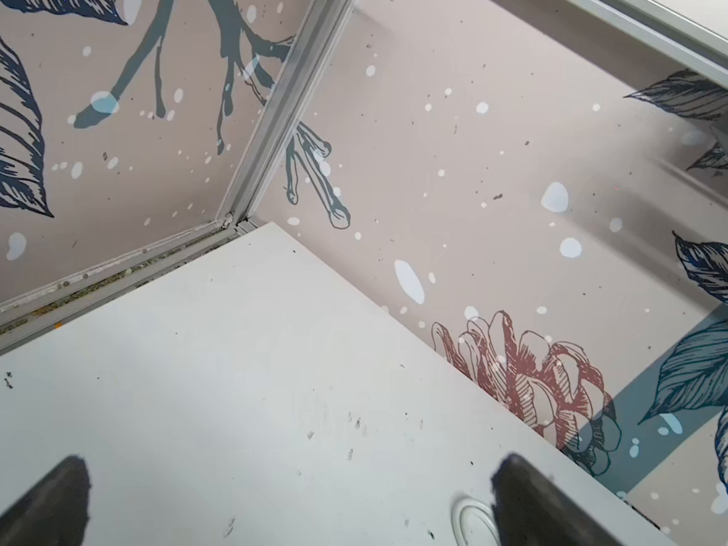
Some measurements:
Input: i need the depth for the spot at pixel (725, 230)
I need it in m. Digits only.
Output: 0.528
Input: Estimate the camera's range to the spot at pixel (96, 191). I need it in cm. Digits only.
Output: 34.7
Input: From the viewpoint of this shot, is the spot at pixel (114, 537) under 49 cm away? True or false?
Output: True.
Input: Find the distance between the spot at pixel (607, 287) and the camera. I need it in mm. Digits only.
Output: 570
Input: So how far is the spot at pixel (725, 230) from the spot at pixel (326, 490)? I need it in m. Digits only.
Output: 0.499
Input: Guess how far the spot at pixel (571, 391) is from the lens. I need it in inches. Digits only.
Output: 24.3
